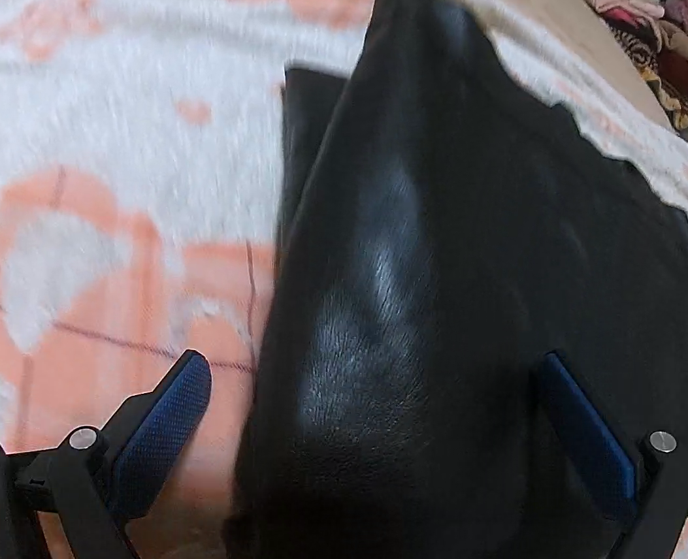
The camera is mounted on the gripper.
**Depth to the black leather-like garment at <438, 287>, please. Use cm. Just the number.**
12.1

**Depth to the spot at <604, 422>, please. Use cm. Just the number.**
7.7

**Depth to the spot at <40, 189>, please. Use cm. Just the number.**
11.6

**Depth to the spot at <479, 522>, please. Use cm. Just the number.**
10.1

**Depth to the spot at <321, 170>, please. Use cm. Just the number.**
13.0

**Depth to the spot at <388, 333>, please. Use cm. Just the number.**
11.2

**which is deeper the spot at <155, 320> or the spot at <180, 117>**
spot at <180, 117>

